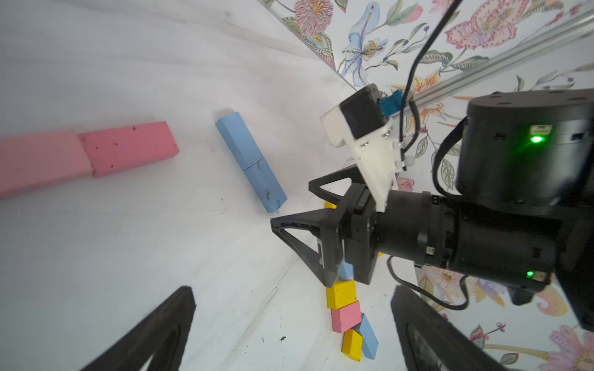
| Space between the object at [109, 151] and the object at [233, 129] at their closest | 57 mm |
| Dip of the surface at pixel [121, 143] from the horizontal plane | 2 degrees |
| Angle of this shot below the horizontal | 41 degrees |
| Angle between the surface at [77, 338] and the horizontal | 0 degrees |
